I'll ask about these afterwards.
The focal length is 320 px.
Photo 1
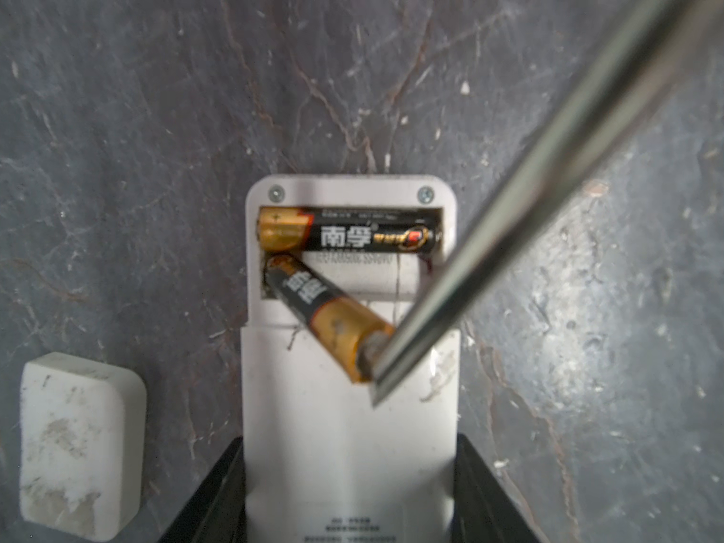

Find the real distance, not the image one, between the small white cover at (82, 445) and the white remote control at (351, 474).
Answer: 9.1 centimetres
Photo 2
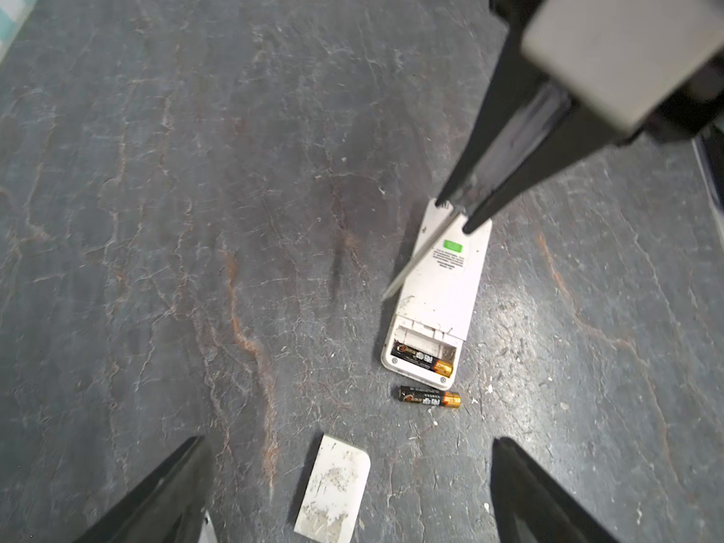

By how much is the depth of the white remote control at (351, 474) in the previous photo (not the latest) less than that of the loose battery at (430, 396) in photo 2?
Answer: 14.9 centimetres
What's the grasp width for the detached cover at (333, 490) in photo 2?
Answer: 3.6 centimetres
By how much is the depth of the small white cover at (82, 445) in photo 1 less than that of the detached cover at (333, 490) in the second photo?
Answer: 10.4 centimetres
